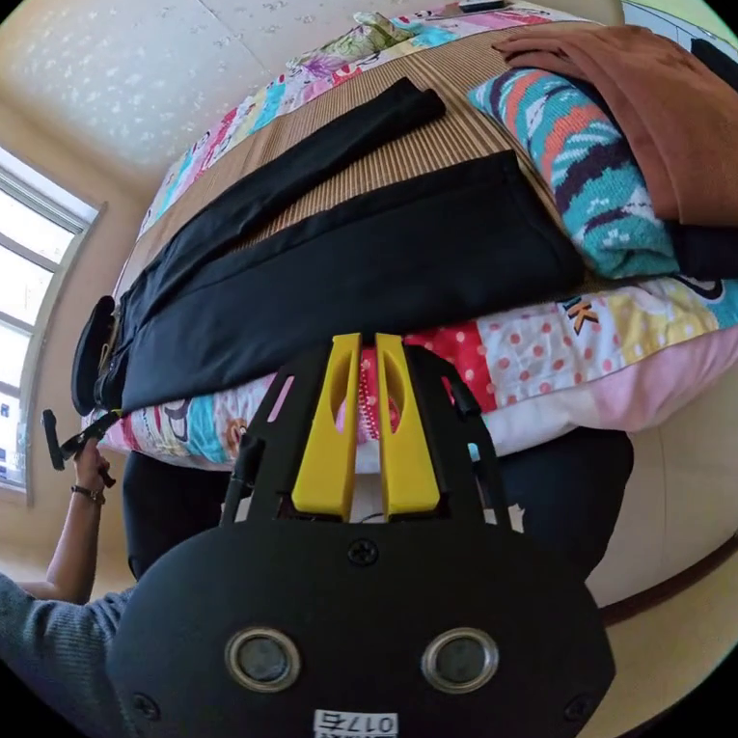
<question>quick q: the spot at pixel (440, 221) farther from cam than the spot at pixel (187, 420)? (yes/no)</question>
<answer>No</answer>
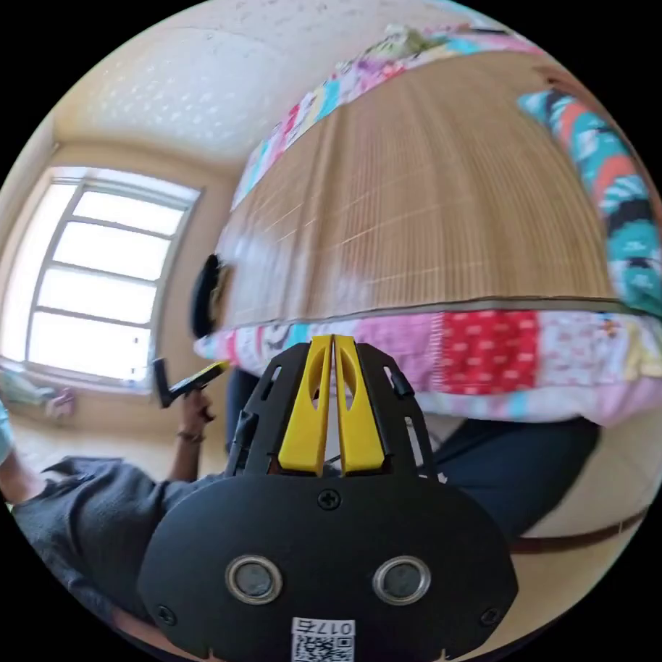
<question>quick q: the spot at pixel (220, 211) farther from cam than the spot at pixel (261, 484)? (yes/no)</question>
<answer>Yes</answer>
